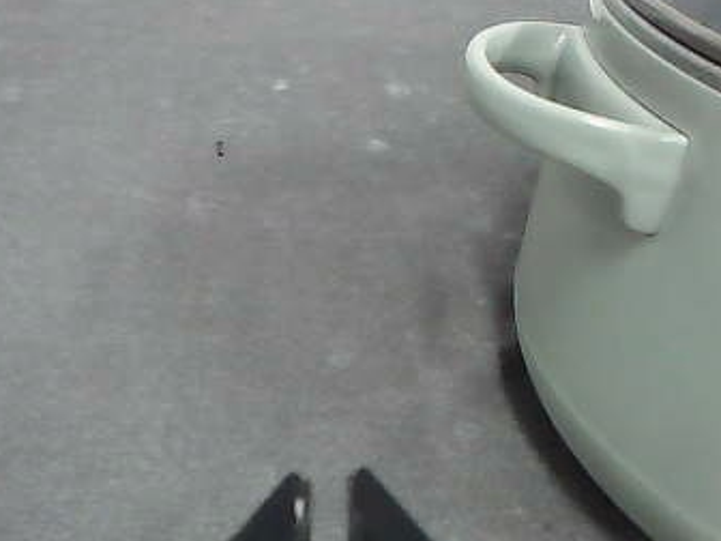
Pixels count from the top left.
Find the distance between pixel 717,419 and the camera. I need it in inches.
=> Roughly 9.0 in.
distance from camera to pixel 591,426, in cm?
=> It's about 26.9 cm away.
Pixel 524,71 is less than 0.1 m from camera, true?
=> No
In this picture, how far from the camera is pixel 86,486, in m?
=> 0.278 m from the camera.
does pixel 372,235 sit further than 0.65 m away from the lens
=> No
